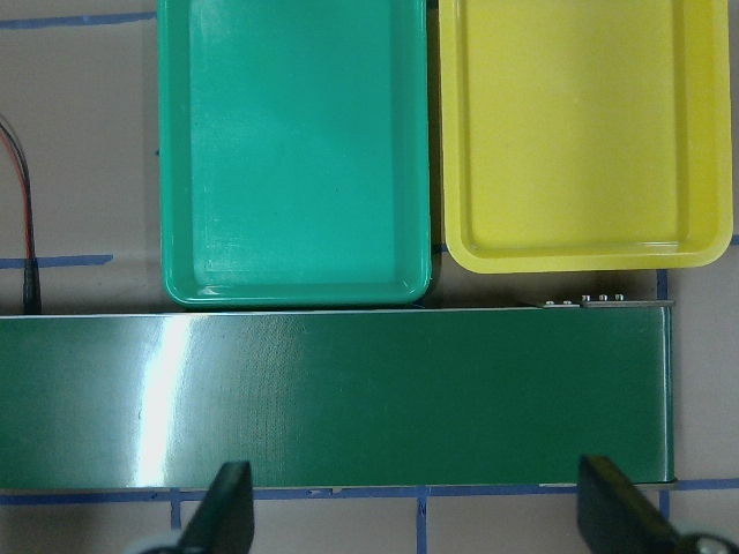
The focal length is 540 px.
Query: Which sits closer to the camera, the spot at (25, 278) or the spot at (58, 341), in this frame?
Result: the spot at (58, 341)
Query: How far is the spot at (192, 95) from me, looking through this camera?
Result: 52.3 centimetres
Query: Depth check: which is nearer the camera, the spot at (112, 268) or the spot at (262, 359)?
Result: the spot at (262, 359)
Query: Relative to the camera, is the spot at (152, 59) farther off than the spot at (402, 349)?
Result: yes
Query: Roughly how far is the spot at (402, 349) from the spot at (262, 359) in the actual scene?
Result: 12.0 centimetres
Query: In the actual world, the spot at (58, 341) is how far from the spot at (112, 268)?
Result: 9.6 centimetres
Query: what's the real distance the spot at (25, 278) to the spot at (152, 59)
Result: 25.1 centimetres
